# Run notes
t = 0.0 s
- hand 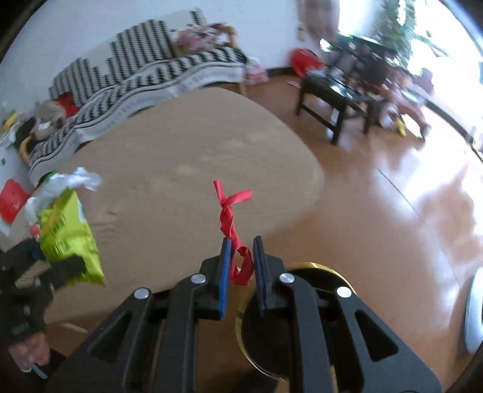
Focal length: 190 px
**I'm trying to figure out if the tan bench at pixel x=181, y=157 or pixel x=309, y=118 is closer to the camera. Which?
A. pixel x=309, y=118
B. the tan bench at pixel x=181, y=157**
B

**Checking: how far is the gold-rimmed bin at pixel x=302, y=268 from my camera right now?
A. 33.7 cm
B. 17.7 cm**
A

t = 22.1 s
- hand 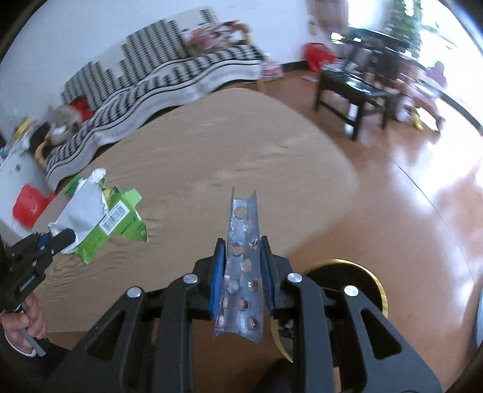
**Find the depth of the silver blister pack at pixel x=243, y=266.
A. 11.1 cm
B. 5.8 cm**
A

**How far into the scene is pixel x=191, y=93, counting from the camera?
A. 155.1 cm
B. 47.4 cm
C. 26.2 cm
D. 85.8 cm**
D

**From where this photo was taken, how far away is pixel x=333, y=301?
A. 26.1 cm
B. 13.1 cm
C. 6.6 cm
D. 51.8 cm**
C

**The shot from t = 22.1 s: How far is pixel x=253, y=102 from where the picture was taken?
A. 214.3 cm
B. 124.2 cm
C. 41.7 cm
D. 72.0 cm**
C

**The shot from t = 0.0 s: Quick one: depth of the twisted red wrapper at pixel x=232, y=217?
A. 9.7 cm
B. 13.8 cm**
B

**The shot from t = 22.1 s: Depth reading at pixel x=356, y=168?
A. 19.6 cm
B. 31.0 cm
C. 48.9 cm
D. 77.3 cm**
D

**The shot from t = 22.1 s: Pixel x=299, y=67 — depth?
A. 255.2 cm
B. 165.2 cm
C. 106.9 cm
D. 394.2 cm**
B

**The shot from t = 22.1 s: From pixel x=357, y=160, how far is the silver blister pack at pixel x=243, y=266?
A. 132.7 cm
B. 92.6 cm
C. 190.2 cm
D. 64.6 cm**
B

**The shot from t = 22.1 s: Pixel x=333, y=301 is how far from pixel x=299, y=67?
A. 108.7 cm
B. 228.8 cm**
B

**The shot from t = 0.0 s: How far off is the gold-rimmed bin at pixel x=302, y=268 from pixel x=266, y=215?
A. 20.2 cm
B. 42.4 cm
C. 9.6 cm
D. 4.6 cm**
A

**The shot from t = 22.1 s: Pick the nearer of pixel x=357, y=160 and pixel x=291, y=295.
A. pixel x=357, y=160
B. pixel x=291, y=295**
B

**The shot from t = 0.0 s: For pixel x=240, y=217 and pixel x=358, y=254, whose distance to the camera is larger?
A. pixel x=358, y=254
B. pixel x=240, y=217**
A

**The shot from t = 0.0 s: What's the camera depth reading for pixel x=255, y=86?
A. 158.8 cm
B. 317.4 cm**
A

